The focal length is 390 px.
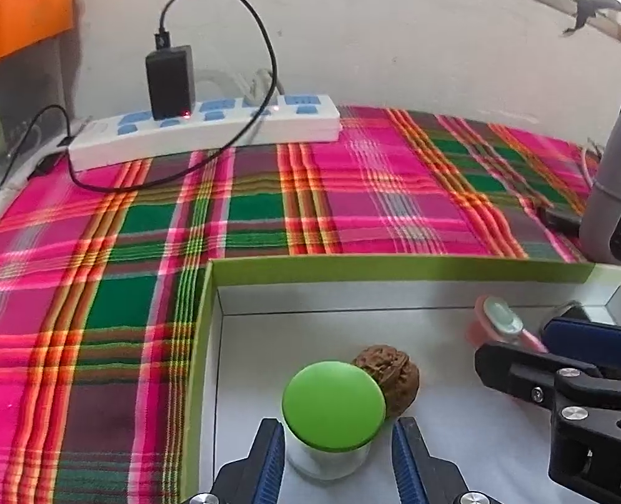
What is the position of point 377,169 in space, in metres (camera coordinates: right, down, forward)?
(0.052, -0.068, 0.304)

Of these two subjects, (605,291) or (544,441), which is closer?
(544,441)

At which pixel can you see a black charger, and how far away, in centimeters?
(171, 82), 30.6 centimeters

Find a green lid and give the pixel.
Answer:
[333,414]

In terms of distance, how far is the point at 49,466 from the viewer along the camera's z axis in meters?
0.116

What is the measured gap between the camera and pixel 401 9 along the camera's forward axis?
402 millimetres

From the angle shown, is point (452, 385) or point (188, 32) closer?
point (452, 385)

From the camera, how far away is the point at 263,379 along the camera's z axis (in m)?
0.153

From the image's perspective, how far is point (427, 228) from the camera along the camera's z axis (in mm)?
243

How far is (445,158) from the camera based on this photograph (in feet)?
1.111

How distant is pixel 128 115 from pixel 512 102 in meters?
0.483

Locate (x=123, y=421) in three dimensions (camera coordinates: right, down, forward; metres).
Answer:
(-0.080, 0.066, 0.136)

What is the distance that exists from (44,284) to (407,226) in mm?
231

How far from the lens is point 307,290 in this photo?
0.172 metres

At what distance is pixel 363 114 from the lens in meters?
0.415

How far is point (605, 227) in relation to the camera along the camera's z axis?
0.209 metres

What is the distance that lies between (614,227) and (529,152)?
0.732 ft

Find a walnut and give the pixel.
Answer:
(391, 375)

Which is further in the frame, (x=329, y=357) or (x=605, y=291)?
(x=605, y=291)

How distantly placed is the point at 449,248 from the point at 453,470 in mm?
168
